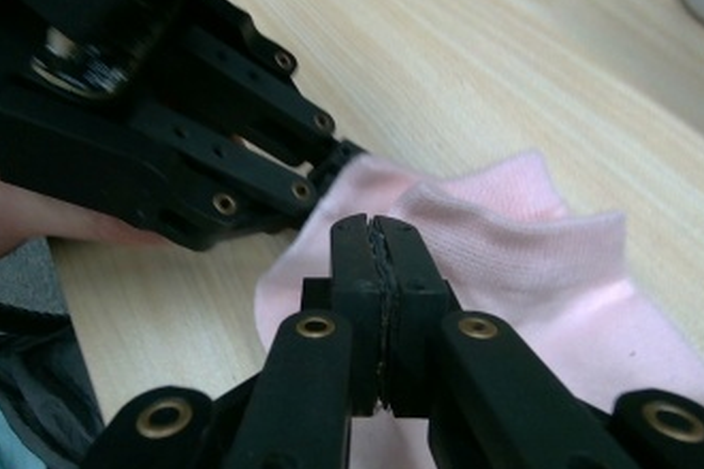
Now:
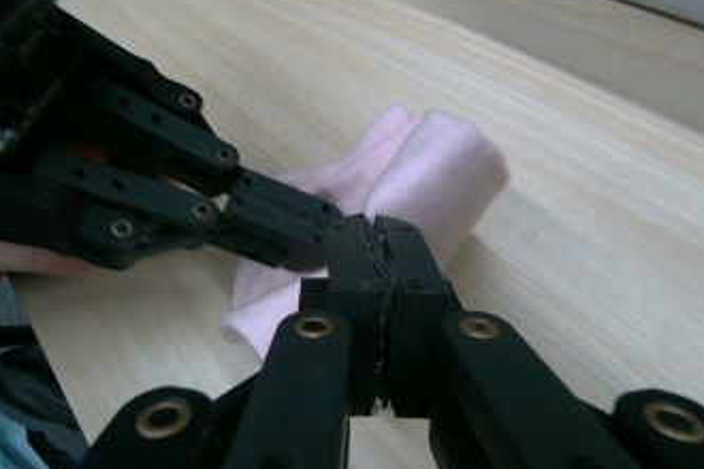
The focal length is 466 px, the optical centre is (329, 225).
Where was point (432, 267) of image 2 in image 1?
on the gripper
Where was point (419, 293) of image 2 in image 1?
on the gripper
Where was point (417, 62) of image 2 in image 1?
[596, 135]
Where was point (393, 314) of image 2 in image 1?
on the gripper
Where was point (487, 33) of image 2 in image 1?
[689, 121]
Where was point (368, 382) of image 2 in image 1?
on the gripper
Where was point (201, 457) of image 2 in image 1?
on the gripper
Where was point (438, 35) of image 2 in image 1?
[625, 106]
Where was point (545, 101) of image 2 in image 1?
out of view
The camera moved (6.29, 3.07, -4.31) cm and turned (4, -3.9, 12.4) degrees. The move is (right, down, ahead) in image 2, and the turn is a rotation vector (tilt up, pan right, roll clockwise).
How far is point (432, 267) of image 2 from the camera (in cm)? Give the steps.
In image 1: it moves with the camera, so can't triangulate
Depth ≈ 7.9 cm
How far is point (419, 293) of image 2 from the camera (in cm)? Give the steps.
In image 1: it moves with the camera, so can't triangulate
Depth ≈ 7.2 cm
